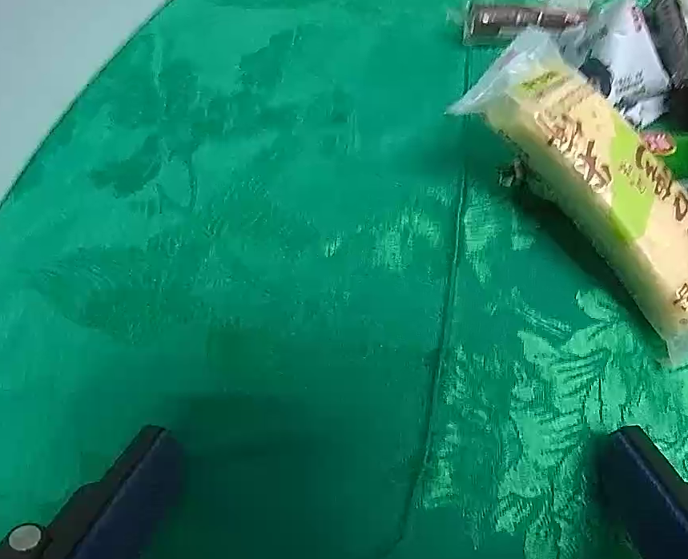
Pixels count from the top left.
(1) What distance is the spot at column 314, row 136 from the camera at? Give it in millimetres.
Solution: 175 millimetres
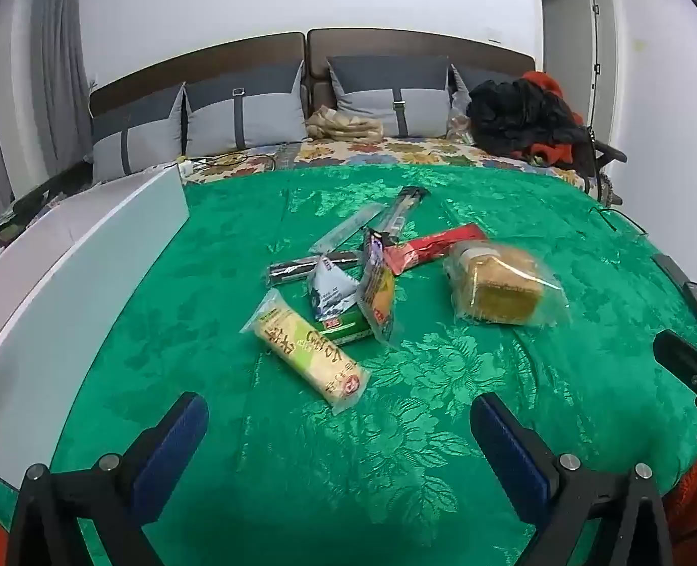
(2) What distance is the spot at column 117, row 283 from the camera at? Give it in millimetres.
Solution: 286 millimetres
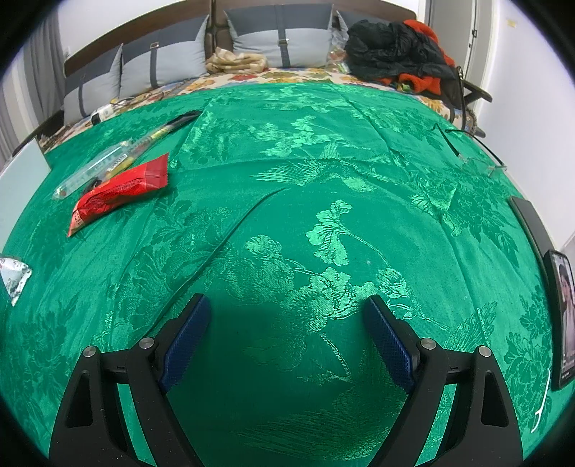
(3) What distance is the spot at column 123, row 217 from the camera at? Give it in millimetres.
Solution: 161 millimetres
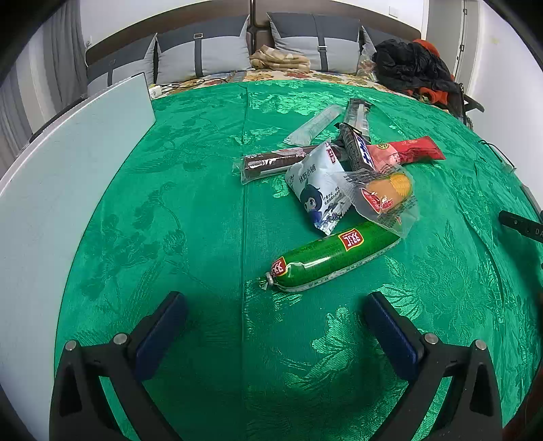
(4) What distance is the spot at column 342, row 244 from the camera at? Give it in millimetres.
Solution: 110 millimetres
